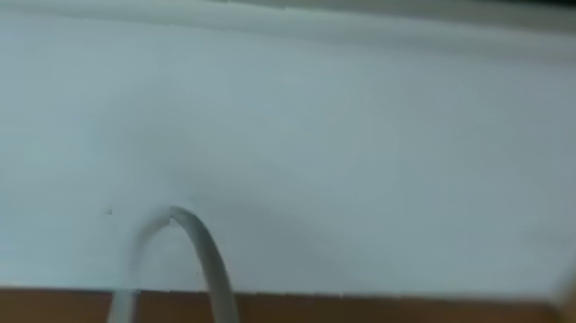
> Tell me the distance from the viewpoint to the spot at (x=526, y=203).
~68.5 cm
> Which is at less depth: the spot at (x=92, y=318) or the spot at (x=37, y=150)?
the spot at (x=37, y=150)
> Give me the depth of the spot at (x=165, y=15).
~46.7 cm
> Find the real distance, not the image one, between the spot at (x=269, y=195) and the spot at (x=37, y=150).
~23.5 cm
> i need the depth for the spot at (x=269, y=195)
~61.1 cm
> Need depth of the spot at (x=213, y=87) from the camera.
~51.4 cm
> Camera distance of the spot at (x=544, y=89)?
~58.4 cm
